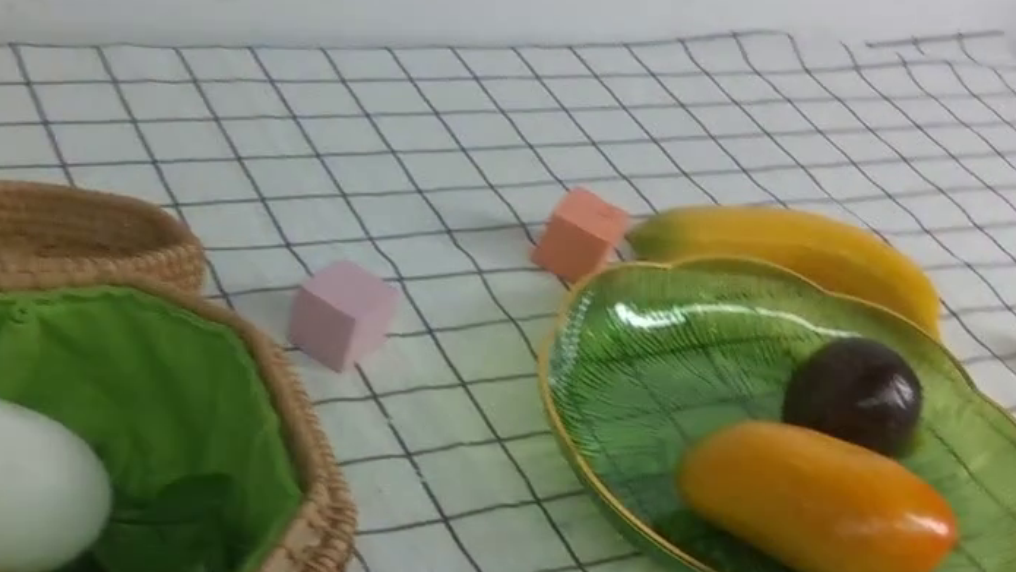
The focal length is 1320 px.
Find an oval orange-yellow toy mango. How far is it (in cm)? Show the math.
Position in the image: (809, 496)
Endpoints: (693, 447), (942, 560)
Size in pixels = sqrt((942 - 693)**2 + (560 - 447)**2) = 273 px
Physical size ~ 11.2 cm
Depth = focal length * physical size / size in pixels = 1320 * 11.2 / 273 = 54.2 cm
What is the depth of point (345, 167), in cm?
77.9
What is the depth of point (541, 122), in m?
0.877
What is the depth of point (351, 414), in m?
0.618
